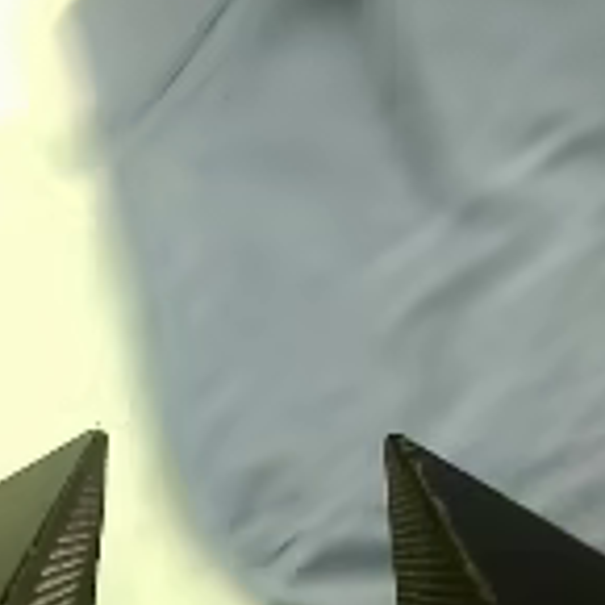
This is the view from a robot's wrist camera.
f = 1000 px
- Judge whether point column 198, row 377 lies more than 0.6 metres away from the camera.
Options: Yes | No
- No
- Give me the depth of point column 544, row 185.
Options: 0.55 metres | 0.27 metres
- 0.27 metres
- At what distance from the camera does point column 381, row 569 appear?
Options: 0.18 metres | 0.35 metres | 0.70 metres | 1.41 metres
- 0.35 metres
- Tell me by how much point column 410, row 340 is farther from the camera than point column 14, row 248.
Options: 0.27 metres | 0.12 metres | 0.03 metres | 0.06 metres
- 0.06 metres
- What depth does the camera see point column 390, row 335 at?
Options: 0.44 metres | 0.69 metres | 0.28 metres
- 0.28 metres
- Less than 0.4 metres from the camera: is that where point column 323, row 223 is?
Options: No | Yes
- Yes
